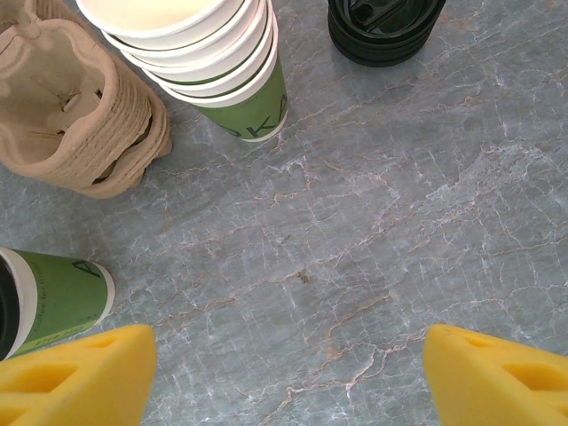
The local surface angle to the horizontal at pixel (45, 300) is 83°.
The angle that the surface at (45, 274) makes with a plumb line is 8°.
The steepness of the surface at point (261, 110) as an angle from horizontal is 83°.
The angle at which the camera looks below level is 76°.
